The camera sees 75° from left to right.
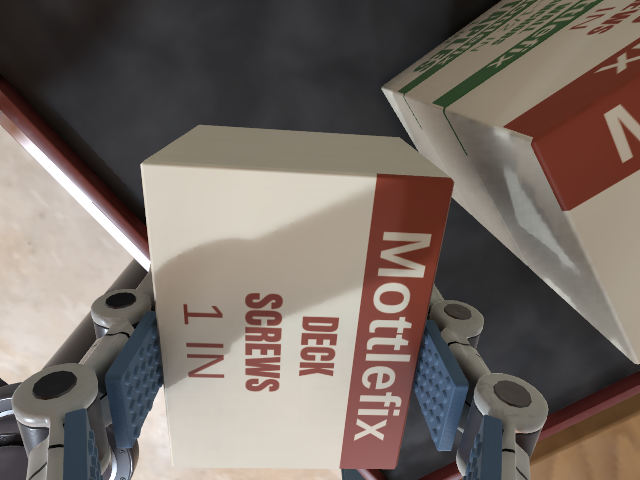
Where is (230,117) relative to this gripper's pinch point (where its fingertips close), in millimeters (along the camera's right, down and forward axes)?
(-42, -92, 96)

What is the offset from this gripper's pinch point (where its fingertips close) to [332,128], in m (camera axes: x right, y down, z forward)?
(0.016, -0.087, 0.101)

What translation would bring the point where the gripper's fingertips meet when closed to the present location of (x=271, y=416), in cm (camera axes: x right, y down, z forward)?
(-0.5, 2.8, -1.8)

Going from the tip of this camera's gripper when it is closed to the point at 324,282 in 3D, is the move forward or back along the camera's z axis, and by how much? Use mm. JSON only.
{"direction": "back", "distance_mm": 35}

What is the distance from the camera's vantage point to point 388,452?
0.128 m

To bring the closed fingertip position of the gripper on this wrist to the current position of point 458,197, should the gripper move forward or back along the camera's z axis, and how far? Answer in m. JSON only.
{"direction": "forward", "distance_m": 0.073}

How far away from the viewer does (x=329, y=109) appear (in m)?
0.235

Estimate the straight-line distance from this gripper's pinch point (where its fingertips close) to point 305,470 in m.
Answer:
1.858

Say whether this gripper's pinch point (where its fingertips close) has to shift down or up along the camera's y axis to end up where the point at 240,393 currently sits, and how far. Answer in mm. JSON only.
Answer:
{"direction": "down", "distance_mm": 20}

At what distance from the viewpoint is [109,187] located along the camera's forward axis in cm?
24.7

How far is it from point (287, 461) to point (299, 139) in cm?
9.9

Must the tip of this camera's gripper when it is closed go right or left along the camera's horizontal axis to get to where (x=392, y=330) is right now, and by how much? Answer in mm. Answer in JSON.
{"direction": "right", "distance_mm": 28}

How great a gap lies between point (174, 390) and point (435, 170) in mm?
91

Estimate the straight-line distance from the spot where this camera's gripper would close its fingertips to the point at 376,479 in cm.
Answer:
28.0

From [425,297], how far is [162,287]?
0.215ft

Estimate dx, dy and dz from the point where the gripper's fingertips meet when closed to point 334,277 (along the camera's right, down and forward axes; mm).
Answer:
(13, -13, -36)

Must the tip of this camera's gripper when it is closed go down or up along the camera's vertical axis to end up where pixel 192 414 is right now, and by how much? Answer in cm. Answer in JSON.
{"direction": "down", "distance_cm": 2.7}

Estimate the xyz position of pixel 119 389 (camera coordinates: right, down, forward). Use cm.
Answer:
(-4.4, 3.3, 9.0)

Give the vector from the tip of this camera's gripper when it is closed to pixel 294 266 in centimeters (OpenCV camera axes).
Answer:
(0.3, -1.6, -3.7)

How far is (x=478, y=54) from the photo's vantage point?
15.7 centimetres
